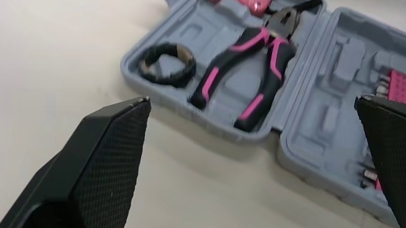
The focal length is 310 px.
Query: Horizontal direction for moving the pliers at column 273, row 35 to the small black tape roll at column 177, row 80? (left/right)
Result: Left.
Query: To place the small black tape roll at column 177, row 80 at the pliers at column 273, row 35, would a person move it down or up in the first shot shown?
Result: Up.
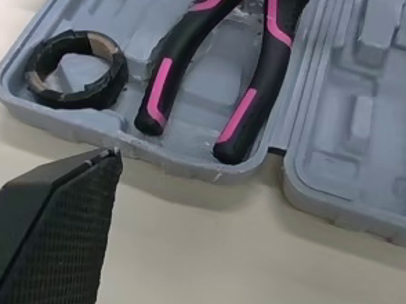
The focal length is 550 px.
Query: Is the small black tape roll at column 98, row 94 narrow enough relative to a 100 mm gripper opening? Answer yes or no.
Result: Yes.
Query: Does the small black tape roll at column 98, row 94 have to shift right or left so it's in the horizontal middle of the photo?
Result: Right.
